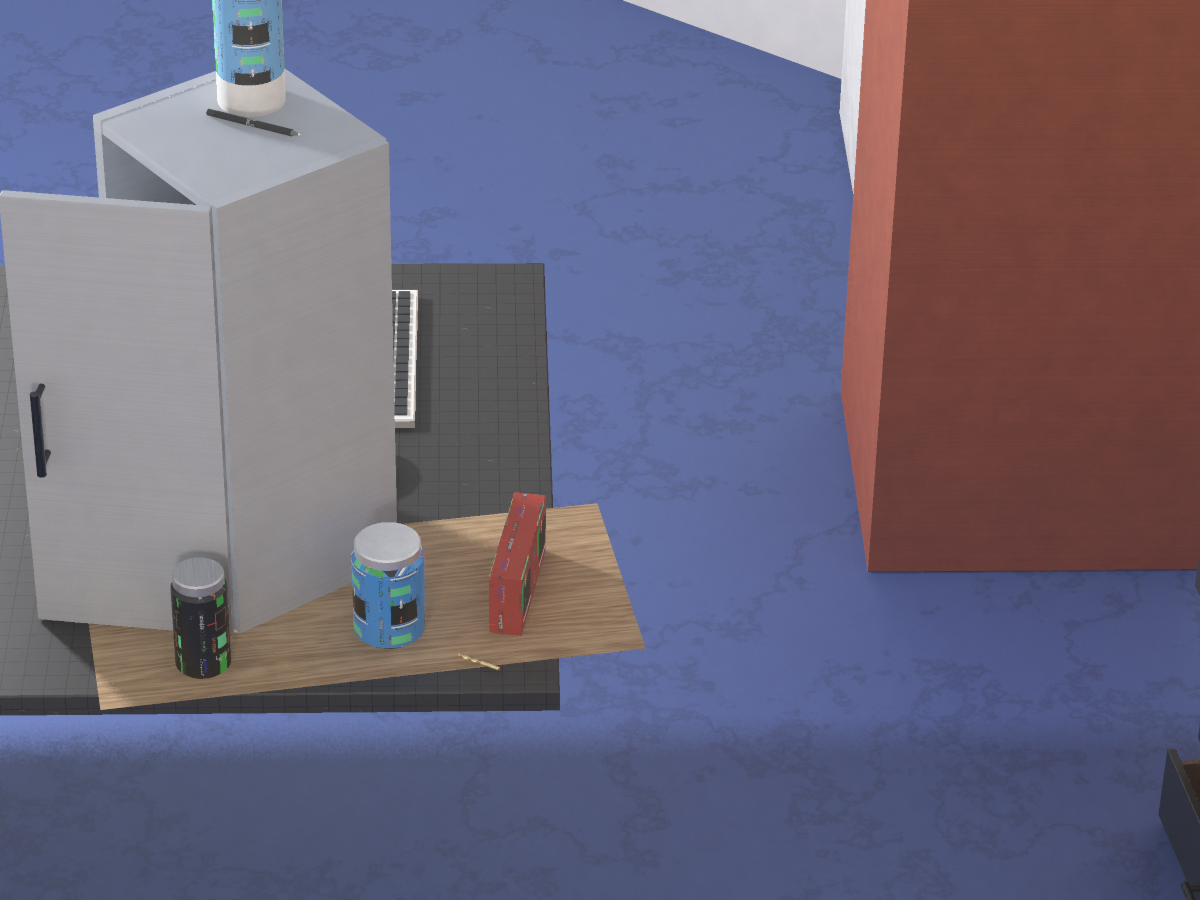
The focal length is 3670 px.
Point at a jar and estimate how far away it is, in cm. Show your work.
Pixel: (388, 585)
Edge pixels: (386, 522), (390, 648)
Span in the image = sqrt((390 - 386)^2 + (648 - 522)^2) = 126 px
Real span ≈ 14.6 cm
Distance = focal length * real span / span in the image = 3670 * 14.6 / 126 = 425.3 cm
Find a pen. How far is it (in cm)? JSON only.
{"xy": [251, 122], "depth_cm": 405.2}
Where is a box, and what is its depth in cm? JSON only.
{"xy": [517, 564], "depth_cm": 423.0}
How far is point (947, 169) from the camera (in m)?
5.146
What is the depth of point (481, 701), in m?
4.179
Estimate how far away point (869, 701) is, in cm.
530.8
